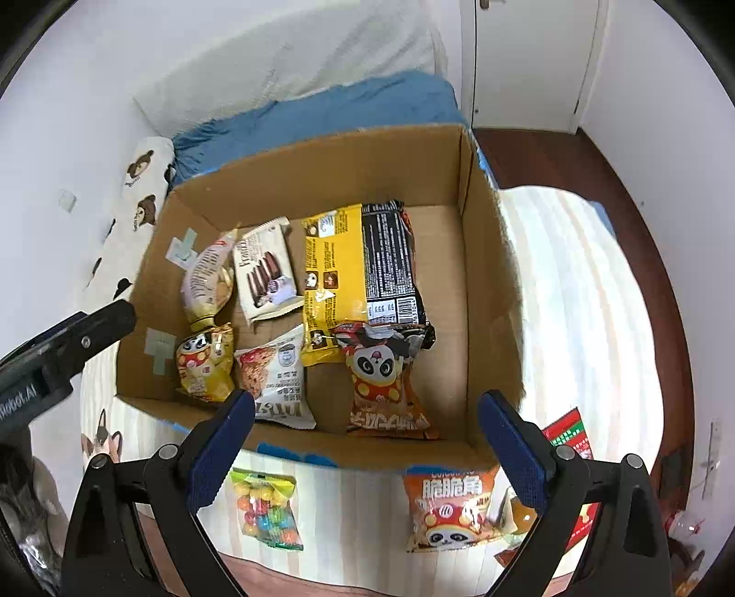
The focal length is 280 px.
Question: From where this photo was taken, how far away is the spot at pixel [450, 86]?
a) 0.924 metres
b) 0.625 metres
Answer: a

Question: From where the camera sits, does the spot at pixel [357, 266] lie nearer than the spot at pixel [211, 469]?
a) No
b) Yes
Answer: a

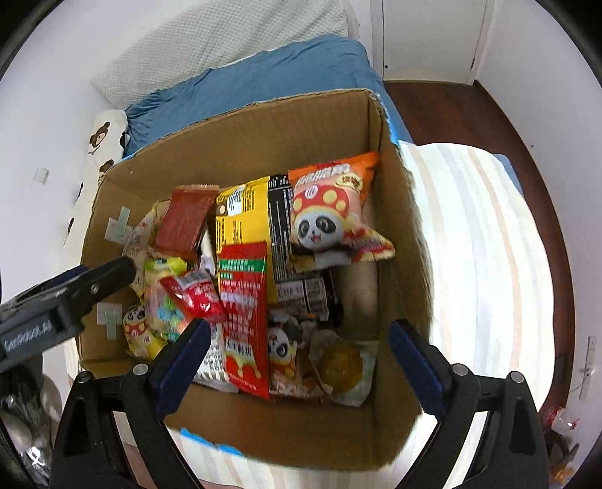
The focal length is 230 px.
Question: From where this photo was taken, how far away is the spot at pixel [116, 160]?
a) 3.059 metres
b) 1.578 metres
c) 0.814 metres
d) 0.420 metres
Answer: c

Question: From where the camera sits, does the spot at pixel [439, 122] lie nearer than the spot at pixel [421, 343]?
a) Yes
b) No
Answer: b

